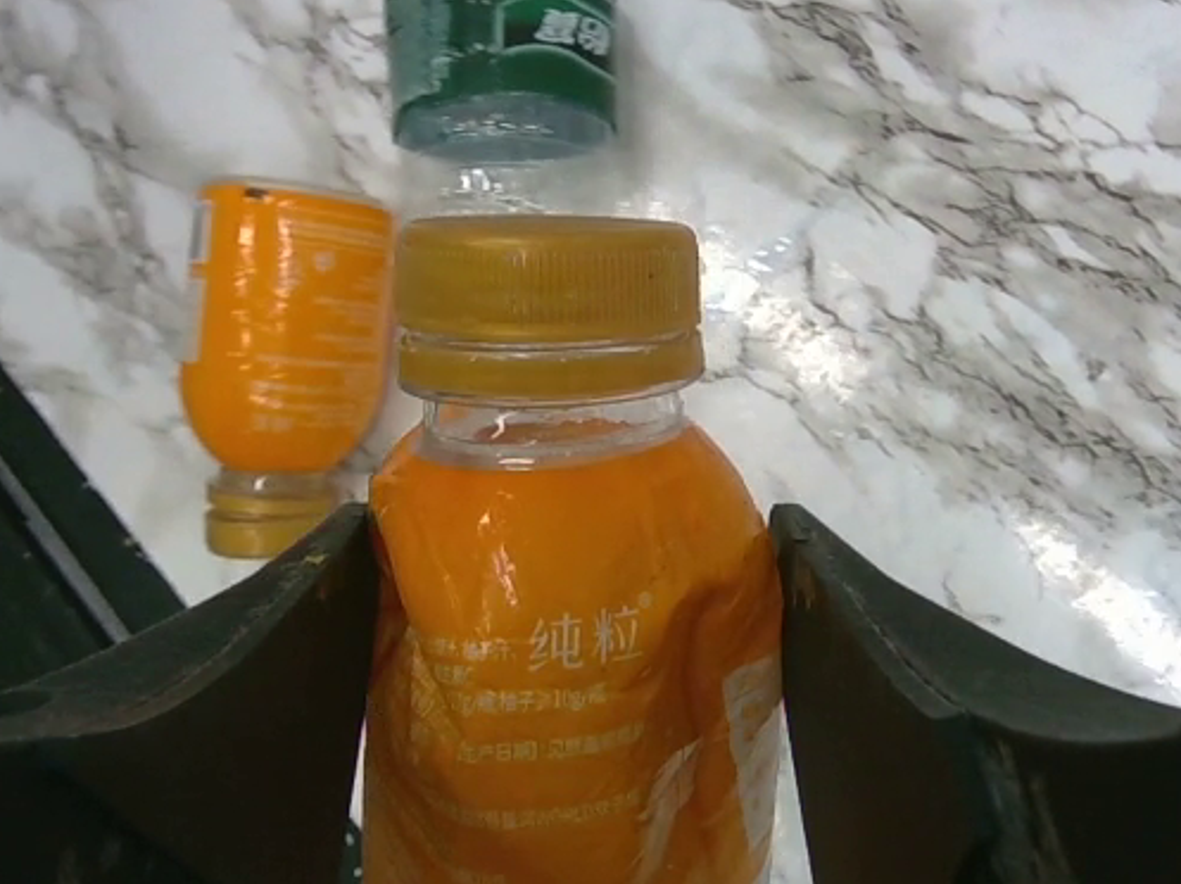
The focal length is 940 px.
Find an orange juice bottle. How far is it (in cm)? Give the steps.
Position in the image: (286, 338)
Endpoints: (183, 363), (382, 379)
Apparent size = sqrt((382 - 183)^2 + (379 - 363)^2) = 200 px
Actual size ≈ 6.1 cm
Distance from the camera = focal length * actual size / apparent size = 940 * 6.1 / 200 = 28.7 cm
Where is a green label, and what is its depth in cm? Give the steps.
Position in the image: (502, 17)
Endpoints: (387, 42), (615, 29)
Apparent size = sqrt((615 - 387)^2 + (42 - 29)^2) = 228 px
Actual size ≈ 7.2 cm
Distance from the camera = focal length * actual size / apparent size = 940 * 7.2 / 228 = 29.7 cm
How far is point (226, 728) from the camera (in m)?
0.084
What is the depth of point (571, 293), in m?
0.106
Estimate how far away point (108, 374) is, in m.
0.365
